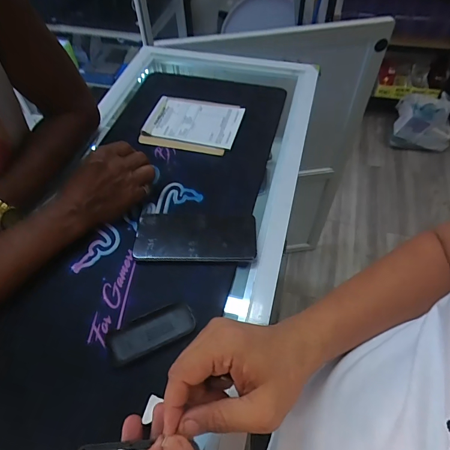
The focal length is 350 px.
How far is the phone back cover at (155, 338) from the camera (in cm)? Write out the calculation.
Edge pixels: (109, 354), (192, 313)
True size across the line of sight ≈ 11.0 cm
Apparent size = √((192 - 109)² + (354 - 313)²) = 93 px
Depth = focal length × true size / apparent size = 350 × 11.0 / 93 = 41.4 cm
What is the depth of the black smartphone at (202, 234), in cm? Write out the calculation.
Edge pixels: (135, 236), (256, 238)
True size across the line of sight ≈ 17.2 cm
Apparent size = √((256 - 135)² + (238 - 236)²) = 121 px
Depth = focal length × true size / apparent size = 350 × 17.2 / 121 = 49.8 cm
